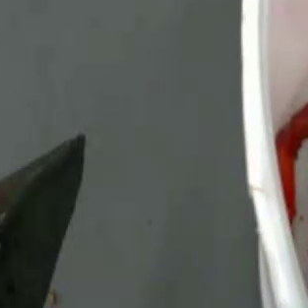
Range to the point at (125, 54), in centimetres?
22.0cm
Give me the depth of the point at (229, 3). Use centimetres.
23.0cm
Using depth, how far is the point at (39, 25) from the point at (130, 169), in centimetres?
6.8cm
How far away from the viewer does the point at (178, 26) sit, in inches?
8.9in
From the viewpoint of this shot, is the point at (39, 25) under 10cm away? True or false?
false
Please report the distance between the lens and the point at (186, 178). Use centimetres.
19.9cm
